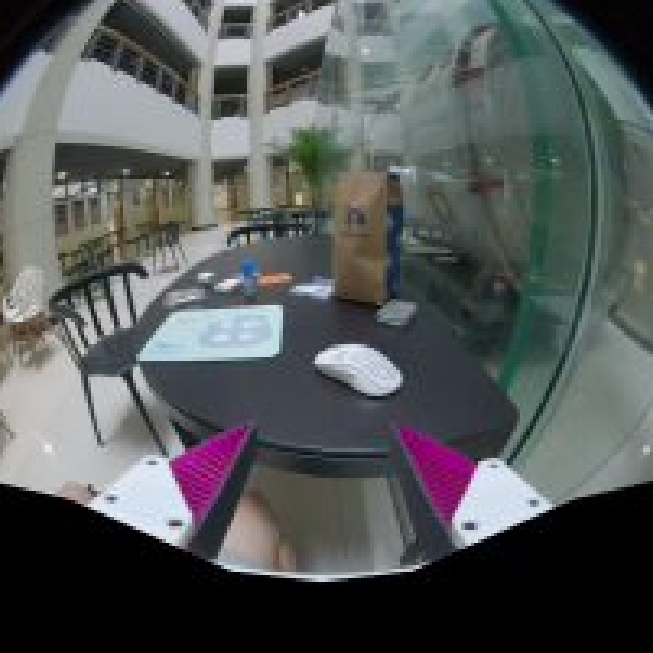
Is the camera closer to the point at (222,313) than to the point at (349,358)? Answer yes or no.
No

Which is the more faraway one, the point at (144,410) or the point at (349,336)?
point at (144,410)

Where along the depth axis is the point at (170,294), counting from the camera? Answer in centimetres.
71.4

Please determine how far apart the point at (144,410) and the point at (222,313) are. Answer in centimetres.
79.5

Is it more than 21 centimetres from the camera to the point at (190,384)? Answer yes or no.
Yes

